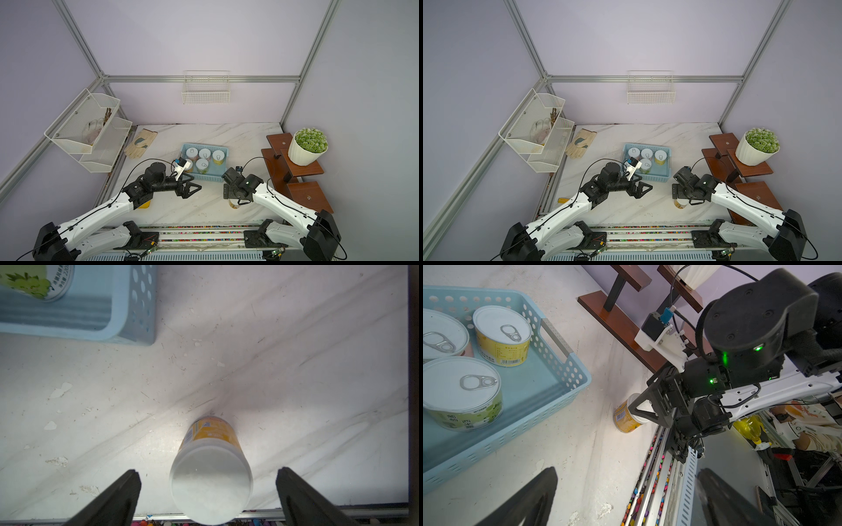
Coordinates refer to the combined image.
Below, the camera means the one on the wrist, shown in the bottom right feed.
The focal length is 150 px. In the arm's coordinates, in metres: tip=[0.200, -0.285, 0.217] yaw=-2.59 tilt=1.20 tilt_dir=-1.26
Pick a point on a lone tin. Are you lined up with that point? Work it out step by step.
Lone tin: pixel (625, 418)
Spot straight below the gripper: (560, 500)
Offset right in the image ≈ 0.088 m
Offset up in the image ≈ 0.139 m
Image right, in the arm's axes = (cos(yaw), sin(yaw)) = (cos(-2.59), sin(-2.59)) = (-0.852, -0.524)
Image up, in the arm's axes = (-sin(yaw), cos(yaw)) = (0.524, -0.852)
Move = offset right × image right + offset up × image up = 0.088 × (-0.852, -0.524) + 0.139 × (0.524, -0.852) = (-0.002, -0.165) m
Goal = tip + move = (0.200, -0.285) + (-0.002, -0.165) = (0.198, -0.450) m
Distance to move = √((-0.002)² + (-0.165)²) = 0.165 m
Lined up (within 0.02 m)? 0.165 ≥ 0.02, so no
